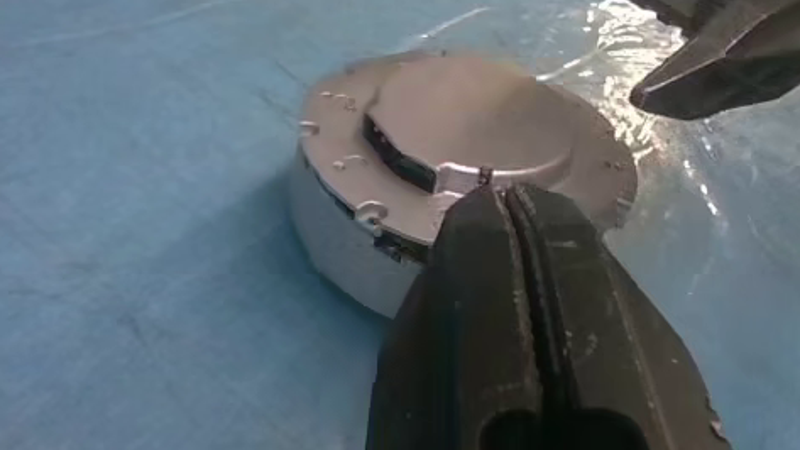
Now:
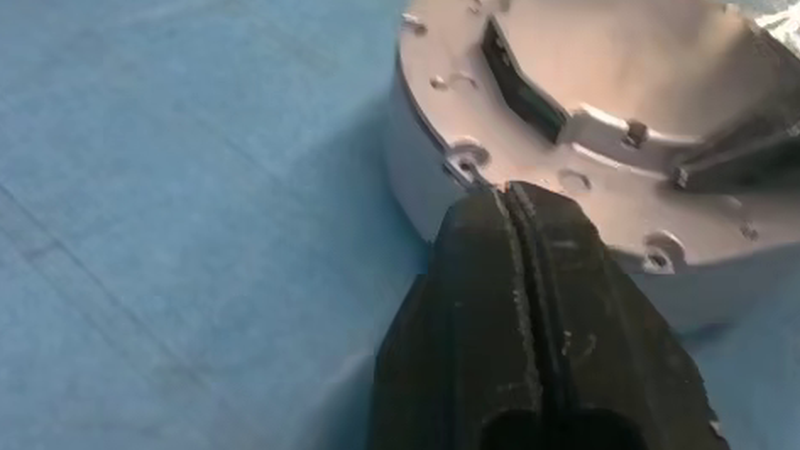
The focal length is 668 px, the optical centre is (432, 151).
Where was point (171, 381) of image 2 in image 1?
[76, 272]
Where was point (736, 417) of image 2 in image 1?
hidden
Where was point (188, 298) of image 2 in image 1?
[89, 223]
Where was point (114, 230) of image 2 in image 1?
[31, 179]
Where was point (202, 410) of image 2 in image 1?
[98, 289]
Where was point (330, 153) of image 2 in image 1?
[196, 139]
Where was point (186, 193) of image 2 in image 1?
[87, 158]
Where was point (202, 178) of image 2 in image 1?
[99, 149]
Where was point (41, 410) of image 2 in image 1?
out of view
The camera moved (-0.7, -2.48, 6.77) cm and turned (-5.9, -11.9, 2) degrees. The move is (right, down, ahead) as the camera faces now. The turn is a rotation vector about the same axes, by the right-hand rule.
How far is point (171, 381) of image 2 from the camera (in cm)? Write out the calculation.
Same point in image 1: (76, 272)
Lens distortion: small
Without the rotation = (76, 272) rotated by (5.9, 11.9, -2) degrees = (245, 204)
Disparity in y = 204 - 381 = -177 px
Pixels from centre = 204 - 151 = 53 px
Depth = (focal length * move down - pixels from centre * move ahead) / disparity = (668 * (-2.48) - 53 * 6.77) / (-177) = (-1656.64 - 358.81) / (-177) = -2015.45 / (-177) = 11.4 cm
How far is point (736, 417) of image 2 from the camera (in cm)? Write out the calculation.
Same point in image 1: hidden, so can't triangulate
Estimated depth ~ 12.1 cm
